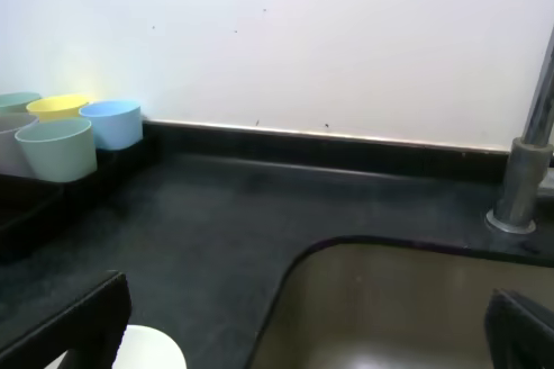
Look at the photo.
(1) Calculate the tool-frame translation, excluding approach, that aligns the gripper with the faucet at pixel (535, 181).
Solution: The gripper should go 22.2 cm right and 10.7 cm down.
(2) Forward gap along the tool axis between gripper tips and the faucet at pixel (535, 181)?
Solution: 25.0 cm from the fingertips.
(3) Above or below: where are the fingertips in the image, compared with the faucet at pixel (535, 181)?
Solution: In the image, the fingertips are below the faucet at pixel (535, 181).
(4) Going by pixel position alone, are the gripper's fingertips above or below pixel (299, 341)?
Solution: In the image, the gripper's fingertips are above pixel (299, 341).
